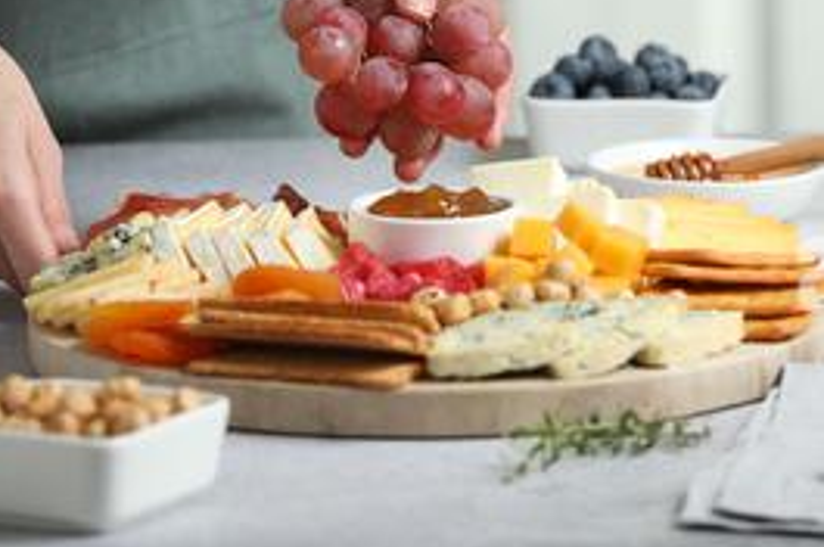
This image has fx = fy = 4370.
How far does the camera sit from the bowl of nuts seen at (73, 452), in metres? 1.52
depth of the white bowl of blueberries seen at (620, 101)
Answer in metres. 2.20
What's the range from the camera to the bunch of red grapes seen at (393, 60), in metres? 1.90
Tell me how far into the scene the small glass bowl of jam seen at (430, 225) sits, measured from the camera. Answer in metres. 1.80
Quick one: depth of the fresh herb sprig seen at (595, 439), in metres? 1.63
Is the cracker seen at (334, 309) less than 4 meters from the camera? (yes/no) yes
Could you work out the distance between the small glass bowl of jam seen at (430, 225) and the fresh herb sprig seen at (595, 439), in metres? 0.20
